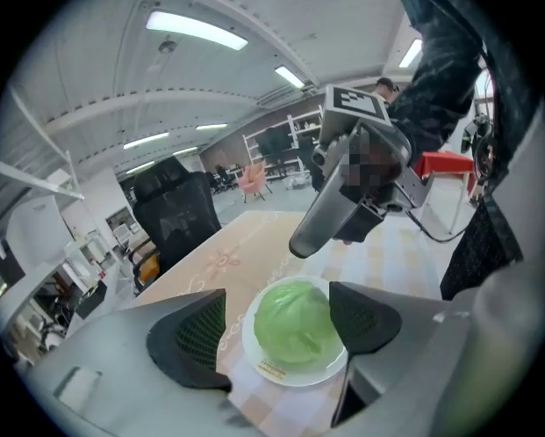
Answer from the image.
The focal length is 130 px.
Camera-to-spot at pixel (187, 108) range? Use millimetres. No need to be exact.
2307 mm
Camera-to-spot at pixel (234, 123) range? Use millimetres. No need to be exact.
4098 mm
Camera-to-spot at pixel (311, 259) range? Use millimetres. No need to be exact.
250 mm
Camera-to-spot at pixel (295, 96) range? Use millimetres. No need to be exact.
2974 mm
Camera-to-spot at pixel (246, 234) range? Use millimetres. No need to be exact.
404 mm
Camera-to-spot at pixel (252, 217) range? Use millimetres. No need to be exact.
502 mm
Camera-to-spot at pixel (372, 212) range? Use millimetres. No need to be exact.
142 mm
